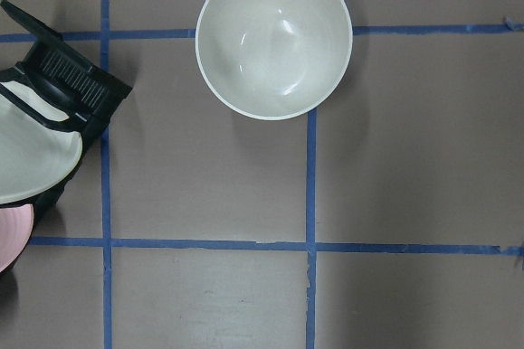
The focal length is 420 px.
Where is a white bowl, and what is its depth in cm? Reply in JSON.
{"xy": [274, 56], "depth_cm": 45.5}
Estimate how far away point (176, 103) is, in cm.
47.5
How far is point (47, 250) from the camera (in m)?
0.50
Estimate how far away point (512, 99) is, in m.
0.45
